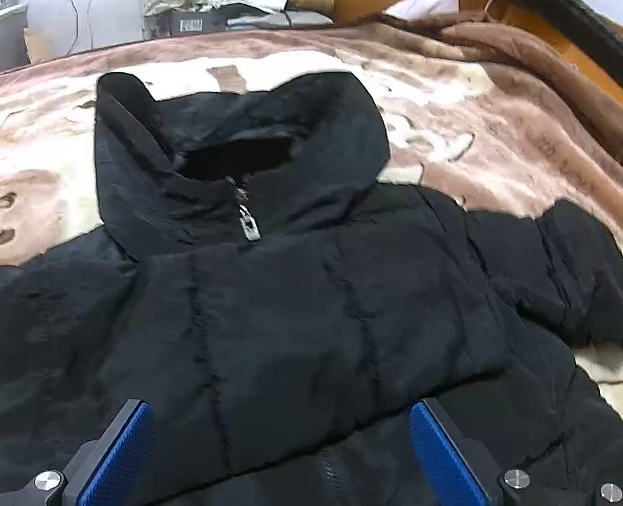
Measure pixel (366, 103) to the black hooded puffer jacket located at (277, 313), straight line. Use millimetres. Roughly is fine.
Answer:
approx. 257mm
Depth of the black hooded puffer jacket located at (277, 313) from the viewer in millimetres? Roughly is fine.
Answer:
approx. 223mm
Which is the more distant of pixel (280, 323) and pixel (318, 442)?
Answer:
pixel (280, 323)
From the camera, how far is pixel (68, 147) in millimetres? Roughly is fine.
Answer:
approx. 444mm
